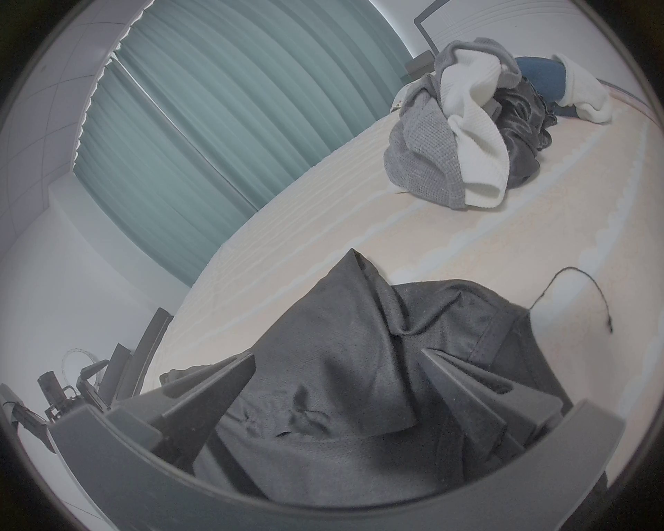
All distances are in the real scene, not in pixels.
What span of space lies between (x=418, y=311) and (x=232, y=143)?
1.614m

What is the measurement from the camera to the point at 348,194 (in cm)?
31.0

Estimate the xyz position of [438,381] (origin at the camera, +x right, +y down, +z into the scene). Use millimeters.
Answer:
(49, 53, 65)

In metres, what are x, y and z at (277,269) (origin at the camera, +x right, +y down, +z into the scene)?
(-0.087, 0.005, 0.285)

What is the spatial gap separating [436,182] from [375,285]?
10.9cm

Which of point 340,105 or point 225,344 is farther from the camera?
point 340,105

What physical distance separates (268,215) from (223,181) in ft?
3.269

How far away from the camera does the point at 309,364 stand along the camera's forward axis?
0.383 ft

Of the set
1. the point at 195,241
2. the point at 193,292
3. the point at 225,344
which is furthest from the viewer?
the point at 195,241

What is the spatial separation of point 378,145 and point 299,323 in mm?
506

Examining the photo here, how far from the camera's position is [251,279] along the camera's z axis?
1.104 ft

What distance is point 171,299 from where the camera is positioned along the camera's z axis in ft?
5.923

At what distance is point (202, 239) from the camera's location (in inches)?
64.72

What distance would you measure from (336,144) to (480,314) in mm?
1440

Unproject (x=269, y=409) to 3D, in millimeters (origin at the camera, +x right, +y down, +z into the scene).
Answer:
(-46, 107, 109)

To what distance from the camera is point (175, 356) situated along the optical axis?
0.375 metres

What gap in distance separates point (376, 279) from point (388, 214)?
101 mm

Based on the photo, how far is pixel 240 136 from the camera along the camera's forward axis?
1.077m

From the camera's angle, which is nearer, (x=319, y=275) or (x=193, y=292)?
(x=319, y=275)

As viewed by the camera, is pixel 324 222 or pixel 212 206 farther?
pixel 212 206

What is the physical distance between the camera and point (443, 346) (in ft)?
0.263

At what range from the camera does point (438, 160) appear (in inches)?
4.91

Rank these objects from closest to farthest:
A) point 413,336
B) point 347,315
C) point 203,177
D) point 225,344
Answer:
point 413,336 < point 347,315 < point 225,344 < point 203,177
